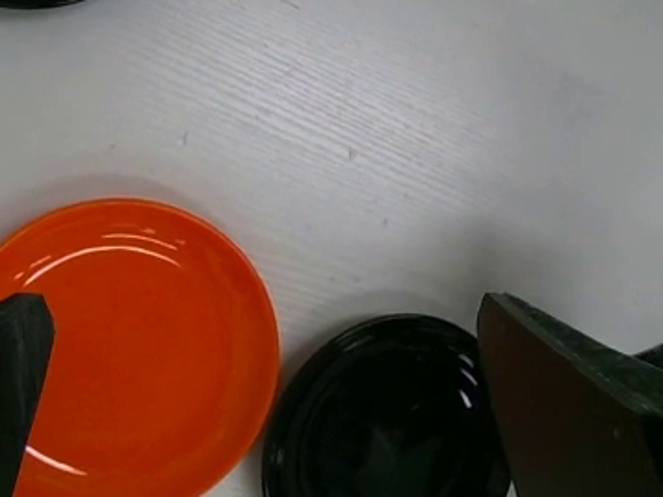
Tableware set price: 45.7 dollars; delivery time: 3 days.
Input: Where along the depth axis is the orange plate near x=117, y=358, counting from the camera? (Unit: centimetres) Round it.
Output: Approximately 34cm
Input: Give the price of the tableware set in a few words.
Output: 45.7 dollars
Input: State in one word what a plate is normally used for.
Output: Eating
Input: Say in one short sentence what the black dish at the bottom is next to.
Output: The black dish is next to the orange plate.
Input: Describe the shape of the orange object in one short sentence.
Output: The orange object is round.
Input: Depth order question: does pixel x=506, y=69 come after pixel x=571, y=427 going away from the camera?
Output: Yes
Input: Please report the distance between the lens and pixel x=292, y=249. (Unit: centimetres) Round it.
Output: Approximately 37cm
